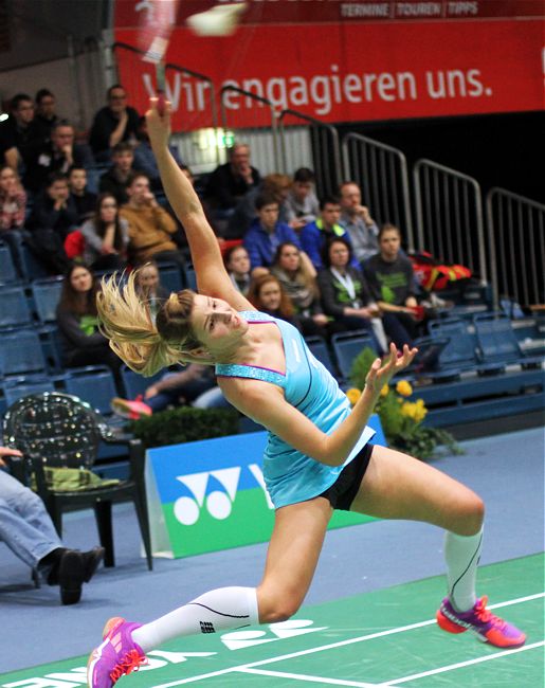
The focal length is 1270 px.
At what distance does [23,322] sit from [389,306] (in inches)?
135

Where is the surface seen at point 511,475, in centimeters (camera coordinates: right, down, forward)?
(182, 100, 970)

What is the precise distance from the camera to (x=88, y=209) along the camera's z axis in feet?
39.4

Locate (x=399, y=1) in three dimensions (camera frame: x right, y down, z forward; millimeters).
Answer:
(1598, -4307, 16016)

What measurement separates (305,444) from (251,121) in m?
11.2

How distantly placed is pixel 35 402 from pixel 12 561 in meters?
1.04

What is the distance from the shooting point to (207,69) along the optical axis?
49.1 feet

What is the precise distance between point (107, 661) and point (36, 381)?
5635 millimetres

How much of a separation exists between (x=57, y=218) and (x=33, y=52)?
12.1ft

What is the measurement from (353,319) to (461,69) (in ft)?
20.7

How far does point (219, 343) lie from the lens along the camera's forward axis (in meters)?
4.38

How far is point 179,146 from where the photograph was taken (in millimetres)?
14852

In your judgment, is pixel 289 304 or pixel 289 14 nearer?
pixel 289 304

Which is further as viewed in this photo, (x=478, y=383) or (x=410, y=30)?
(x=410, y=30)

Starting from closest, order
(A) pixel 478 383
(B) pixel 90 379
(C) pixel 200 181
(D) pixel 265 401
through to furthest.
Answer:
(D) pixel 265 401
(B) pixel 90 379
(A) pixel 478 383
(C) pixel 200 181

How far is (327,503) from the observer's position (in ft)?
14.8

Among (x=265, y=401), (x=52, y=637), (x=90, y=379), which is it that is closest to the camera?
(x=265, y=401)

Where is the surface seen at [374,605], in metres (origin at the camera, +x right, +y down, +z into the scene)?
(0.51, 1.31, 6.38)

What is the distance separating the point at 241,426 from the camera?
10438 millimetres

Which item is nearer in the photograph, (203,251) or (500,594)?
(203,251)

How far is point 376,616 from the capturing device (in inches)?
242

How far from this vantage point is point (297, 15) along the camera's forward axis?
50.3 feet

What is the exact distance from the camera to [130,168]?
1230cm
